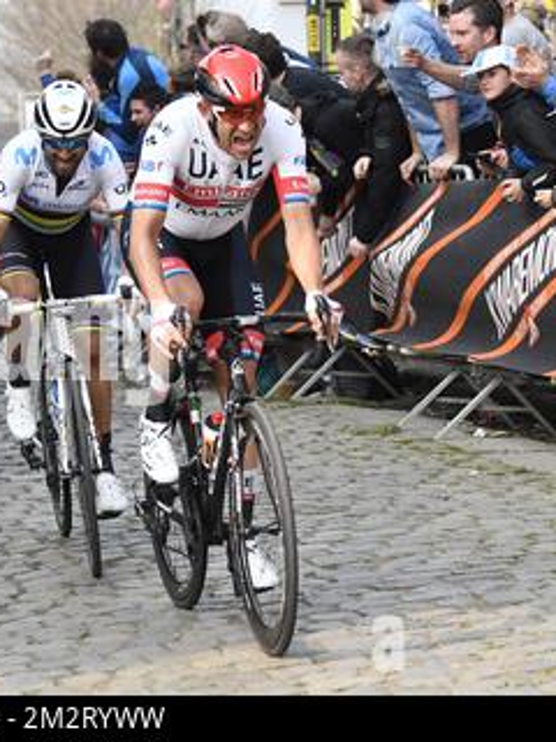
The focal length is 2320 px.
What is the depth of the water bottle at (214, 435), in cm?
765.2
